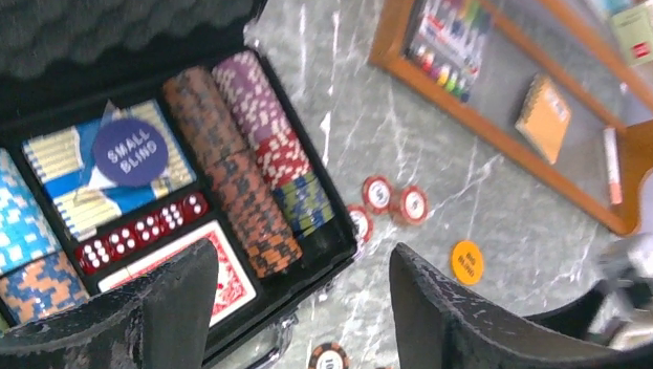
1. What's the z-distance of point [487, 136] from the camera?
0.540 metres
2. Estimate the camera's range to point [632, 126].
0.725 metres
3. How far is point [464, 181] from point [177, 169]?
0.340 metres
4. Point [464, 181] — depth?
0.533 metres
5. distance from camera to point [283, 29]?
0.438 metres
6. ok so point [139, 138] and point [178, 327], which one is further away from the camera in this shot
point [139, 138]
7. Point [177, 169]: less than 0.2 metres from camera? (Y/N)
N
